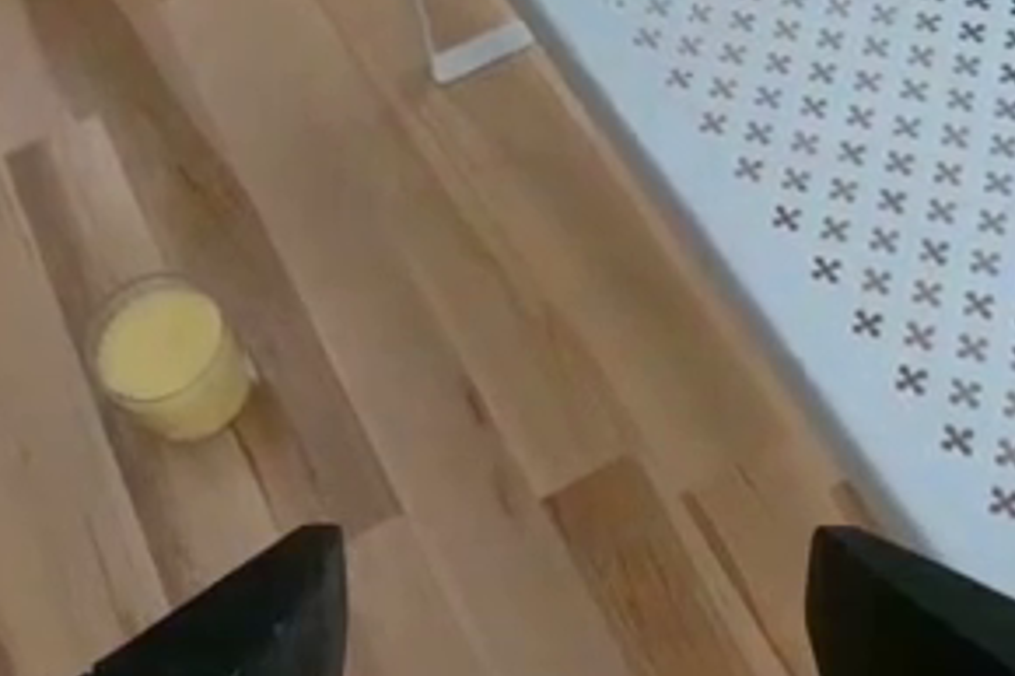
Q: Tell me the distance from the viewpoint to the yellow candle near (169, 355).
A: 39.6cm, roughly.
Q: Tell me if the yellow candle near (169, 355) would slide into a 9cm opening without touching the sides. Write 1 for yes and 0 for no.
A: 1
